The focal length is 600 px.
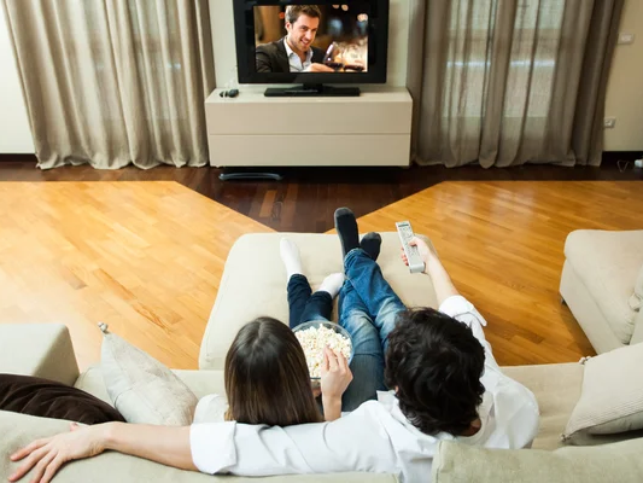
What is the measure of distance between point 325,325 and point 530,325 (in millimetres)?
1238

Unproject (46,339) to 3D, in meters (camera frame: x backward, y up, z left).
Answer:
(-1.74, -0.28, 0.80)

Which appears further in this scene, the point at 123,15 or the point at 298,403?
the point at 123,15

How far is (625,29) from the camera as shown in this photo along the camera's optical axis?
4224 millimetres

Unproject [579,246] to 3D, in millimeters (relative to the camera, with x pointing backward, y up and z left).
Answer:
(-2617, -23, -1110)

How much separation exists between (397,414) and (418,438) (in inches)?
2.4

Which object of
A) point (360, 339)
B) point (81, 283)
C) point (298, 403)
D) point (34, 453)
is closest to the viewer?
point (34, 453)

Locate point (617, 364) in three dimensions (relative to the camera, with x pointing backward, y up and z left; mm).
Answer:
(-1616, -325, -784)

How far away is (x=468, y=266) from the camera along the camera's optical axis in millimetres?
3197

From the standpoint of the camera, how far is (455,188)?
4.17 m

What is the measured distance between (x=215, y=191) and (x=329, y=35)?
1312mm

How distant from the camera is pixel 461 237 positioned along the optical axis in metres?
3.50

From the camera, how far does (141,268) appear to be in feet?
10.5

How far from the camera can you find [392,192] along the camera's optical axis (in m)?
4.14

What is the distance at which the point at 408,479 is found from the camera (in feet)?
3.86

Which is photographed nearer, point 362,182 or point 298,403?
point 298,403

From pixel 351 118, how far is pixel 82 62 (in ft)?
6.53

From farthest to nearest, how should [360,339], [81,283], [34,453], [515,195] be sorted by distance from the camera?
[515,195] → [81,283] → [360,339] → [34,453]

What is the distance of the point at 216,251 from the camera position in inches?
132

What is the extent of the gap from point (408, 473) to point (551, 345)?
1646 millimetres

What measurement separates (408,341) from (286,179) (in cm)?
327

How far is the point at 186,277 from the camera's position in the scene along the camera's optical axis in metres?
3.11

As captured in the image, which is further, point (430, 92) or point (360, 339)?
point (430, 92)
